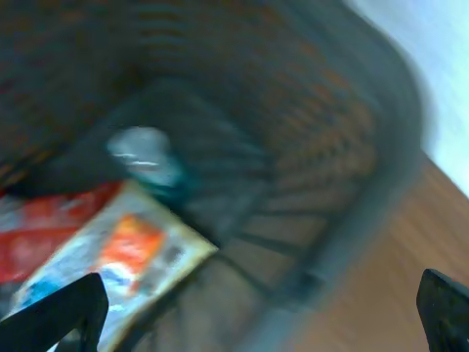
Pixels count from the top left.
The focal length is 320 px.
For someone standing in front of the camera and facing it, is the red pack to their right or left?
Answer:
right
If you push the red pack sideways from its left side, as seen from the camera, does it move toward the gripper or away from the gripper?
Answer:
toward the gripper
